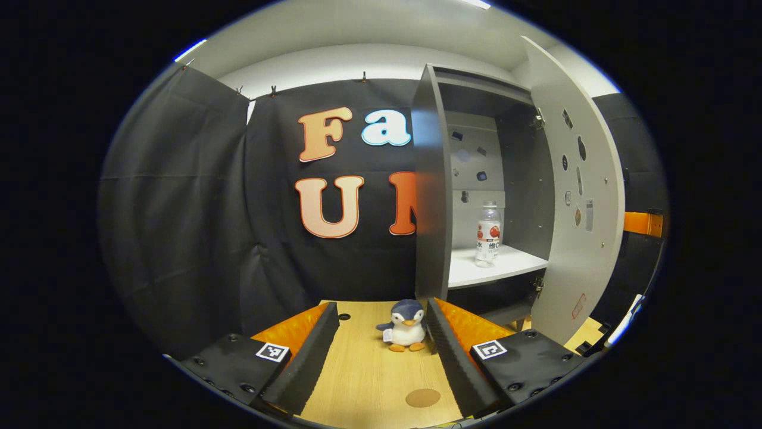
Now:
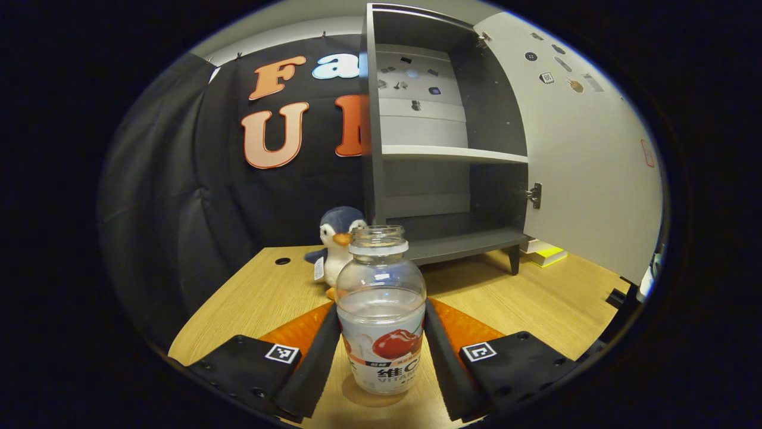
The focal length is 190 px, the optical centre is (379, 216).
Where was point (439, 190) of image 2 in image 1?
hidden
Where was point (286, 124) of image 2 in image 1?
[343, 198]
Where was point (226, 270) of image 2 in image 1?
[280, 314]
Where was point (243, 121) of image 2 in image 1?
[296, 185]
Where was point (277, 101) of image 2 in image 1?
[330, 168]
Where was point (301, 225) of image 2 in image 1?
[357, 288]
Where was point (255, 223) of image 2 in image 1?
[311, 277]
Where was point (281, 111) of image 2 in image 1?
[336, 182]
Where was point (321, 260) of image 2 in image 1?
[389, 330]
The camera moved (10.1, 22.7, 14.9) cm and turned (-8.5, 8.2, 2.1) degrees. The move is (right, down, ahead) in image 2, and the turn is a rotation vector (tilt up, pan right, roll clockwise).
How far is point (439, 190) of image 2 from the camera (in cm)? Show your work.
Match in image 1: hidden, so can't triangulate
Depth by eye: about 57.9 cm
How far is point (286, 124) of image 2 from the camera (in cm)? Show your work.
Match in image 1: (343, 198)
Lens distortion: too large to triangulate
Depth by eye: about 65.5 cm
